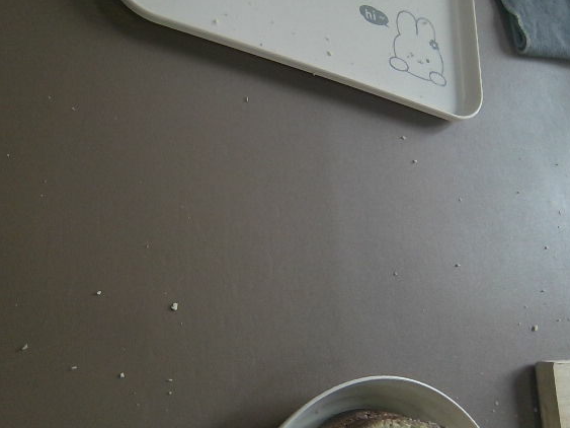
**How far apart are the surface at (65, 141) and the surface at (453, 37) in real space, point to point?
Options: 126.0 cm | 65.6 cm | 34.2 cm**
34.2 cm

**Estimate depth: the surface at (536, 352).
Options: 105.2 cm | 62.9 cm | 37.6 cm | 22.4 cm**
37.6 cm

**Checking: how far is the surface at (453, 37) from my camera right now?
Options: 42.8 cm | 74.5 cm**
42.8 cm

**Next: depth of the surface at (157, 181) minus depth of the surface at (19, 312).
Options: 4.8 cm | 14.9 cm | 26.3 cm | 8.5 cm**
4.8 cm

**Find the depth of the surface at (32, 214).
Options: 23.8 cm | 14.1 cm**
23.8 cm

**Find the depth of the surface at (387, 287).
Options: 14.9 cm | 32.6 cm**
32.6 cm

